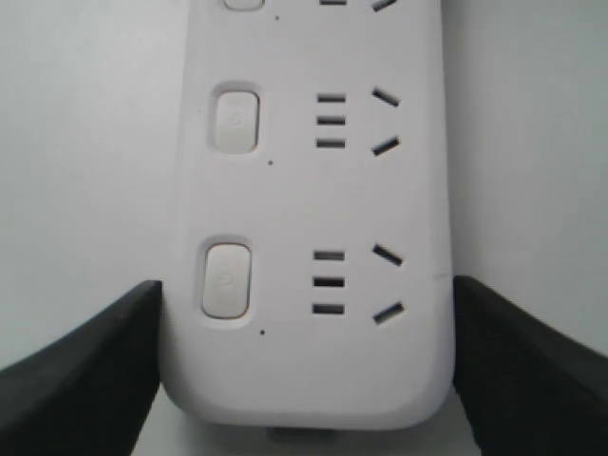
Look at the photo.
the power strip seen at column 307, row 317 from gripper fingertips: 2 centimetres
